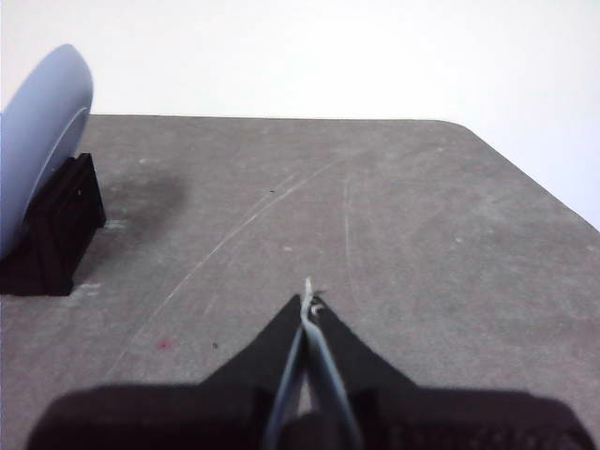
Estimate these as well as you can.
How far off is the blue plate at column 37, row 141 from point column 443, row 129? about 664 millimetres
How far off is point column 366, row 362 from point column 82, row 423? about 54 millimetres
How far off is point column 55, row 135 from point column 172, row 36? about 440 millimetres
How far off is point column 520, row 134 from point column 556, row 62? about 137 millimetres
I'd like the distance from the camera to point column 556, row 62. about 749 millimetres
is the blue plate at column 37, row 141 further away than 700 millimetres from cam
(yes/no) no
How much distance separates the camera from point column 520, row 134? about 823 millimetres
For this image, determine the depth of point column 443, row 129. about 773 millimetres
